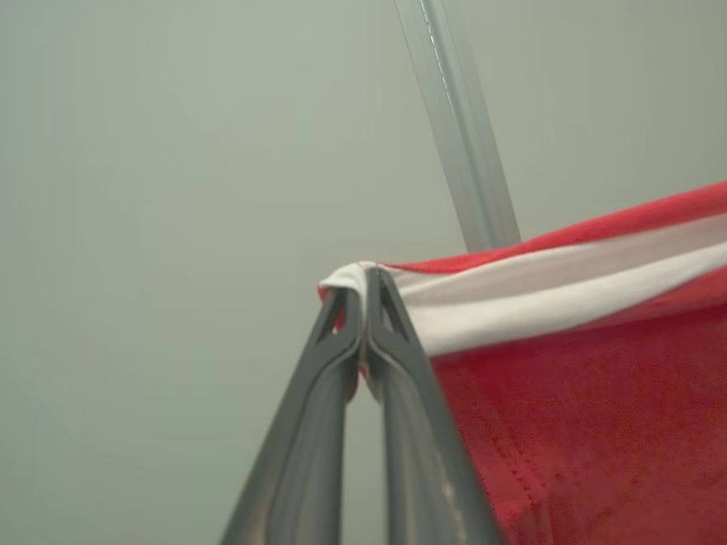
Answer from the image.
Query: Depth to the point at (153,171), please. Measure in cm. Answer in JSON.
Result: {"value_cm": 34.4}
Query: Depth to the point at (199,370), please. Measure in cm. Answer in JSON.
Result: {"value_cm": 37.3}
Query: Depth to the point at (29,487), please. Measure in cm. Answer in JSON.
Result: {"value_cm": 34.3}
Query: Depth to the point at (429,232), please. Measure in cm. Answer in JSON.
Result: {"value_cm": 42.8}
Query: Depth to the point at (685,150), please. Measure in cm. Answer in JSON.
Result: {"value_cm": 48.7}
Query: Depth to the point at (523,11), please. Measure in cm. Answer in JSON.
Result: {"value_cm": 43.2}
